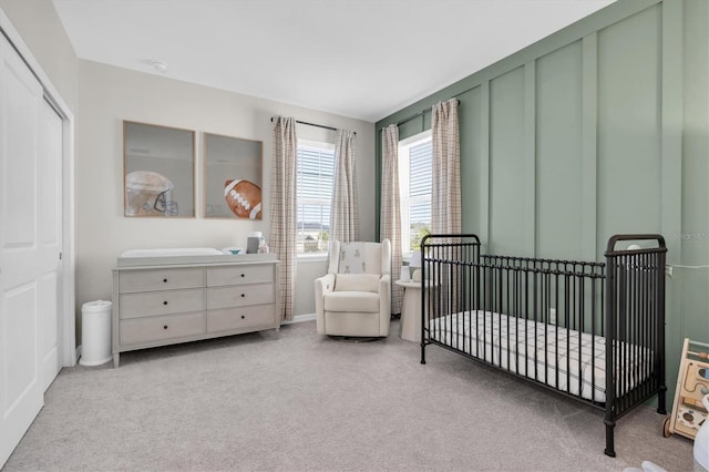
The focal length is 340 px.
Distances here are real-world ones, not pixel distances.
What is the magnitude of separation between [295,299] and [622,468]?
9.94 feet

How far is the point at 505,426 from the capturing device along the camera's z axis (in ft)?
5.79

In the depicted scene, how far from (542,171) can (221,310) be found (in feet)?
9.31

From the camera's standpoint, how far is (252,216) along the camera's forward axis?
11.8ft

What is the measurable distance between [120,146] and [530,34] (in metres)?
3.46

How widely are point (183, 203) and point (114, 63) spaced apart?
1289mm

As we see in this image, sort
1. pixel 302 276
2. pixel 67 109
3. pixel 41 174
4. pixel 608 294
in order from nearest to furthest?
pixel 608 294 → pixel 41 174 → pixel 67 109 → pixel 302 276

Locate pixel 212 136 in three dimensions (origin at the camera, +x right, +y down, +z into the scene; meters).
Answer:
(-1.42, -0.99, 3.38)

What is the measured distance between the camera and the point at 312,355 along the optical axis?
2.82 metres

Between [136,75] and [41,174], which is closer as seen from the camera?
[41,174]

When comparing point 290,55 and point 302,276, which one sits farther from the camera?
point 302,276

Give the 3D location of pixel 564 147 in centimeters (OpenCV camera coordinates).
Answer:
(149, -63, 241)

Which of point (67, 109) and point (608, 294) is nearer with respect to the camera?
point (608, 294)

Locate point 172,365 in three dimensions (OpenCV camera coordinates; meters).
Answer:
(-1.40, 0.99, 2.61)

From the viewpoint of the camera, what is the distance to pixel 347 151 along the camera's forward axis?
4.04 meters

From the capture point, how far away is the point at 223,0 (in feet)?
6.98

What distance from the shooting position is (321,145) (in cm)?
403

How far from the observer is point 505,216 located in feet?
9.35

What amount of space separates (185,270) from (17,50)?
1667mm

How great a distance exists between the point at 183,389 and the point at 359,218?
269 centimetres

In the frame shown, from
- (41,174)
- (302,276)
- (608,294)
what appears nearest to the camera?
(608,294)

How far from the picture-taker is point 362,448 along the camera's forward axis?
1.59 m

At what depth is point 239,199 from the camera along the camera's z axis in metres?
3.53
